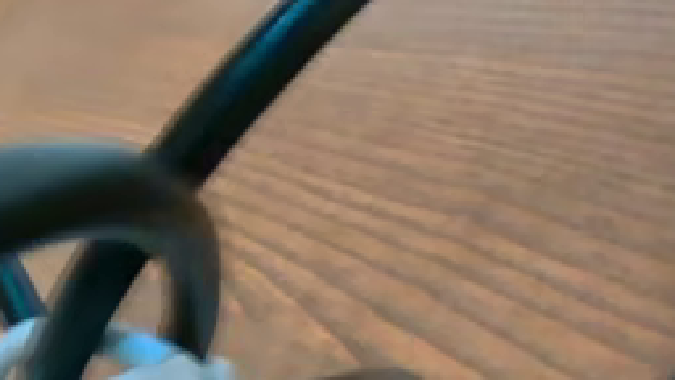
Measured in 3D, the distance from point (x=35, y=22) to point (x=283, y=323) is 43.4 cm.
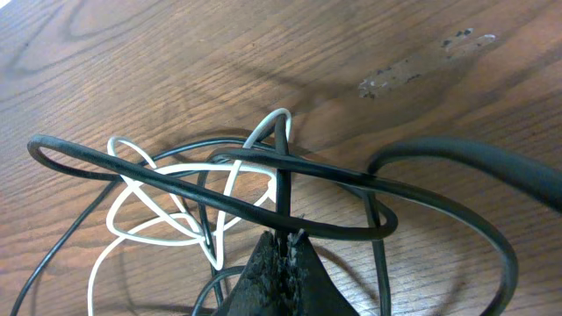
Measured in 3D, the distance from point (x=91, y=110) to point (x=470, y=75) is 31.1 cm.
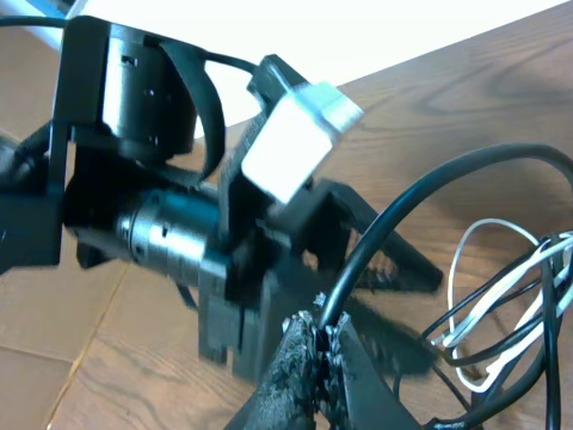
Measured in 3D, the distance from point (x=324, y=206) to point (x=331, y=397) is 15.0 cm.
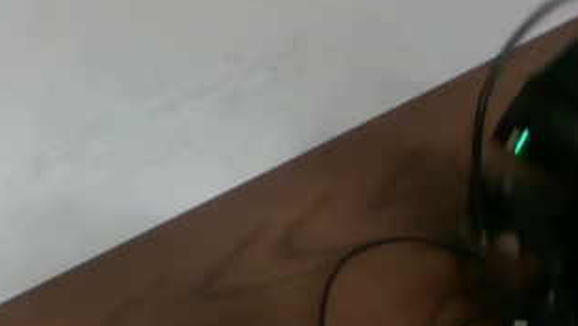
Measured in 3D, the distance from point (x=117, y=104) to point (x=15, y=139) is 9.5 cm.
